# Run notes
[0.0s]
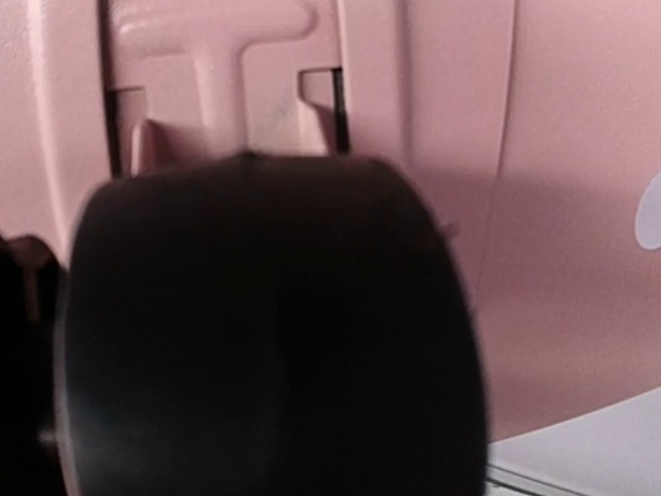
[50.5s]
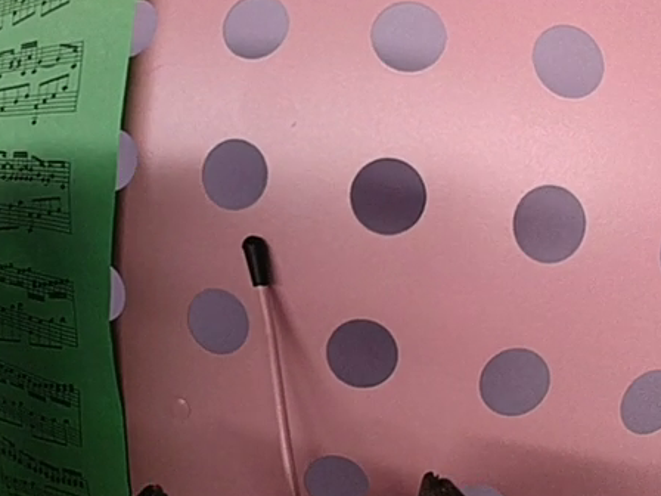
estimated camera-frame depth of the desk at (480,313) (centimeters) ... 12.7
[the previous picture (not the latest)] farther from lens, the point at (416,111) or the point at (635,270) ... point at (635,270)
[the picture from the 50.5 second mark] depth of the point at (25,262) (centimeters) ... 15.6
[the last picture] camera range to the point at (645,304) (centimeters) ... 11.7
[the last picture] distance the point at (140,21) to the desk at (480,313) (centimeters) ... 13.2
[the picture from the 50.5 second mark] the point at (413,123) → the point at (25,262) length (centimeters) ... 13.8
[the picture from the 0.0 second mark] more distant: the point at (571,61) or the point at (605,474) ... point at (605,474)
